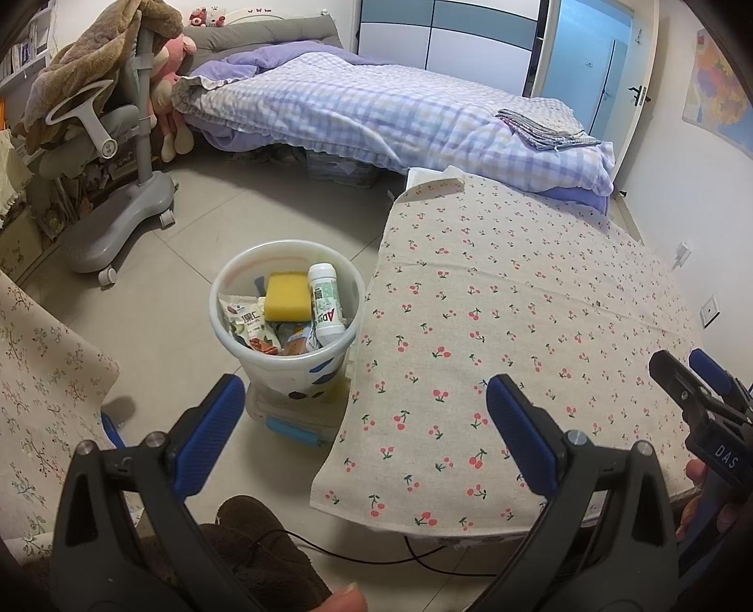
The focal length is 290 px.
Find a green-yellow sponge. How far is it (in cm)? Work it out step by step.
Position in the image: (288, 298)
Edges: (266, 297), (310, 297)
Size in the image = 310 - 266 = 44 px
Real size: about 5.7 cm
Depth = focal length * real size / size in the image = 290 * 5.7 / 44 = 37.6 cm
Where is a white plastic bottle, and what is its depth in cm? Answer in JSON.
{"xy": [323, 277], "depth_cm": 36.6}
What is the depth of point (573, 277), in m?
0.363
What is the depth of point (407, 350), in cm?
28.1
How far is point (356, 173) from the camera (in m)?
1.047
